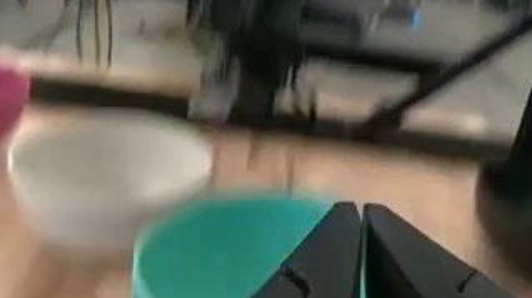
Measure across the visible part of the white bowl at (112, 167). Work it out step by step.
True span ~ 14.4 cm
Edges: (21, 208), (213, 153)
Apparent span = sqrt((213 - 21)**2 + (208 - 153)**2) = 200 px
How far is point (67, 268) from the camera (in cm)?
39.4
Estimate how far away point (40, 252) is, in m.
0.406
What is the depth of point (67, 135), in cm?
45.1
